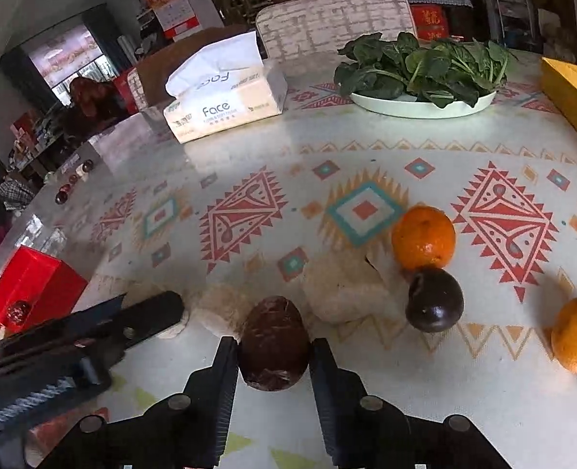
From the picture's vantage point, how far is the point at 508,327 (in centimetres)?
10.4

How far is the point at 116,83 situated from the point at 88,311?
2.941 meters

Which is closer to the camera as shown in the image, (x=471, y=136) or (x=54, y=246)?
(x=471, y=136)

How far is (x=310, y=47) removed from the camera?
0.671 meters

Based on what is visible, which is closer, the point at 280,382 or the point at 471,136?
the point at 280,382

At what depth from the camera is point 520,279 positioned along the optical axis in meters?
0.116

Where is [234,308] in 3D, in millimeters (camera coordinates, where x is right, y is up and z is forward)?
(-24, -33, 129)

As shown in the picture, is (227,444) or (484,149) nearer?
(227,444)

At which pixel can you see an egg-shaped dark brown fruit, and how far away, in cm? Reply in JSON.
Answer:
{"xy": [273, 343], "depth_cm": 10.7}

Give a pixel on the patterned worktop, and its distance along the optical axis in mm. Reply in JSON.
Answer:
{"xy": [493, 418], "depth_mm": 81}

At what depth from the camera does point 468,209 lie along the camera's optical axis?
0.156 meters

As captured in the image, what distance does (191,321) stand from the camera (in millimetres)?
163

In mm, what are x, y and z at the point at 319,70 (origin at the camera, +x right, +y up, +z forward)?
(51, 257, 412)

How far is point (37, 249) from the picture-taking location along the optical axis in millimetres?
359

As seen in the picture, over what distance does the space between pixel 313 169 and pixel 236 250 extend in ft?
0.286

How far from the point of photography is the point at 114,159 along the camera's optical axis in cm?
46.7

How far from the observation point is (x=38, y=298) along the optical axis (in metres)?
0.182
